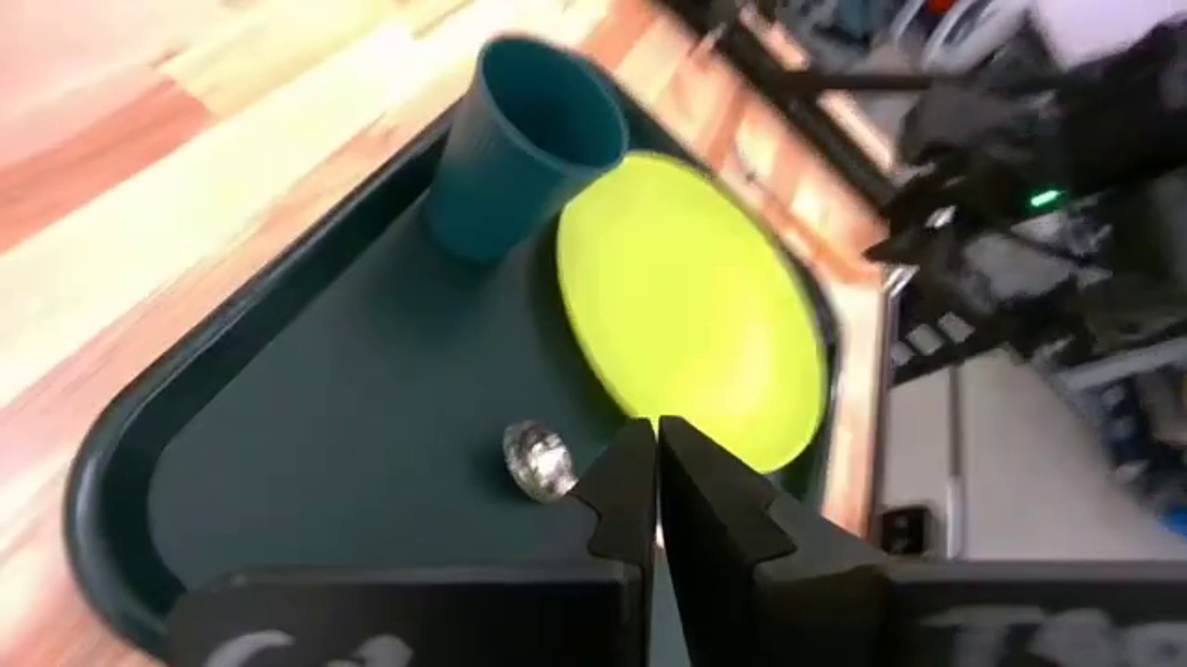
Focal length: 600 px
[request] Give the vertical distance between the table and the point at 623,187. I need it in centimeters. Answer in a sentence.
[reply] The point at 623,187 is 1.6 cm above the table.
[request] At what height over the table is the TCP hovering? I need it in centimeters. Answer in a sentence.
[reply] To bring its tips level with the table, the hand must descend 20.3 cm.
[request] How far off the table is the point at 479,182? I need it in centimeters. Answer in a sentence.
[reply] Measured up from the table, the point at 479,182 is at 7.2 cm.
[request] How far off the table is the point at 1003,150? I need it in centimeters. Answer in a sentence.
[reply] Relative to the table, the height of the point at 1003,150 is 20.2 cm.
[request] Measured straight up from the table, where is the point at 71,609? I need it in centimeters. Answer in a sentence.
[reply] The point at 71,609 is 0.0 cm above the table.
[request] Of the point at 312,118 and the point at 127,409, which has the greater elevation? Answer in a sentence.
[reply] Of the point at 312,118 and the point at 127,409, the point at 127,409 is higher.
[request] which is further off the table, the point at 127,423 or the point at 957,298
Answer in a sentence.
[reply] Of the point at 127,423 and the point at 957,298, the point at 957,298 is higher.
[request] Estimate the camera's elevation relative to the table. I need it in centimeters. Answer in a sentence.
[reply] The camera is 28.5 cm above the table.
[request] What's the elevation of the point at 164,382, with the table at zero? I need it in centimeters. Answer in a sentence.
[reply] Measured up from the table, the point at 164,382 is at 2.5 cm.
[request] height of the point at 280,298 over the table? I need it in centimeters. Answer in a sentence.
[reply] The point at 280,298 is 1.7 cm above the table.
